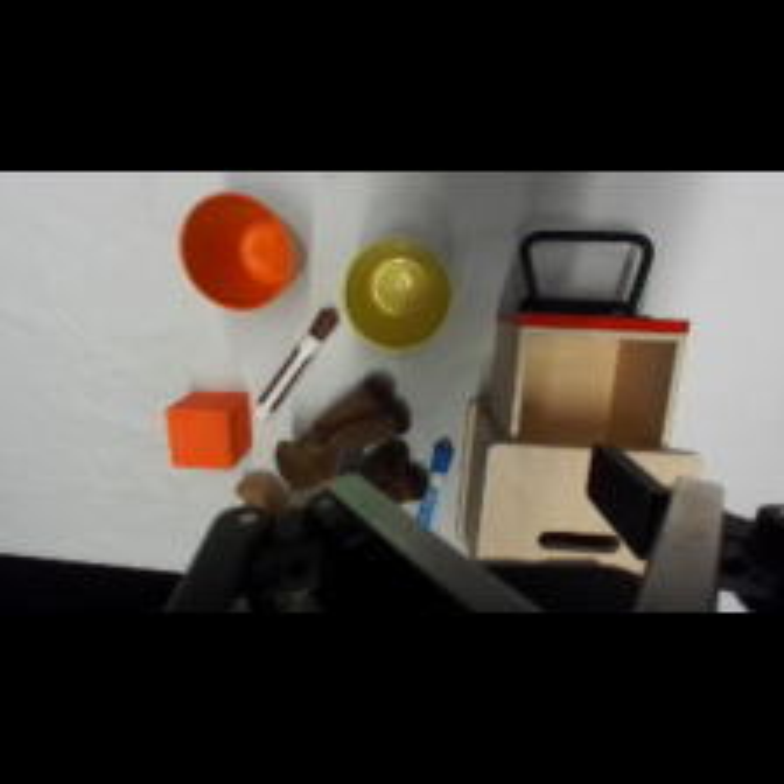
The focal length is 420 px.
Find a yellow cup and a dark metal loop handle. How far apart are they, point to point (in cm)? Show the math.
Yellow cup: pixel (397, 292), depth: about 37.7 cm
Dark metal loop handle: pixel (537, 239), depth: about 34.3 cm
Difference in the image plane: about 11.8 cm
Depth difference = 37.7 - 34.3 = 3.4 cm
Distance = sqrt(difference in the image plane^2 + depth difference^2) = sqrt(11.8^2 + 3.4^2) = 12.3 cm
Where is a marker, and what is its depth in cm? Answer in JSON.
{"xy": [442, 460], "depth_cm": 41.1}
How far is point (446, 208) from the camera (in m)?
0.356
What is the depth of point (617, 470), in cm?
13.0
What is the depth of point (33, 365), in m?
0.416
